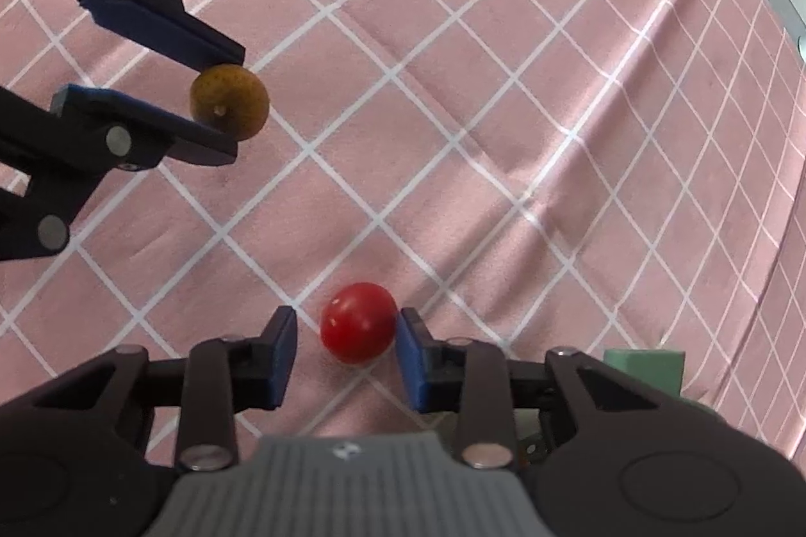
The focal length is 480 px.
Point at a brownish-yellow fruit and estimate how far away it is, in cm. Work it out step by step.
Position in the image: (230, 100)
Opposite edges: (193, 81), (268, 117)
Size in pixels = sqrt((268 - 193)^2 + (117 - 81)^2) = 83 px
Real size ≈ 2.3 cm
Depth = focal length * real size / size in pixels = 480 * 2.3 / 83 = 13.3 cm
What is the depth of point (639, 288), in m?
0.190
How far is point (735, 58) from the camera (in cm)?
23.0
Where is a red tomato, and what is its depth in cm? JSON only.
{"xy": [359, 321], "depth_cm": 13.5}
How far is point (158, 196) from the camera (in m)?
0.161
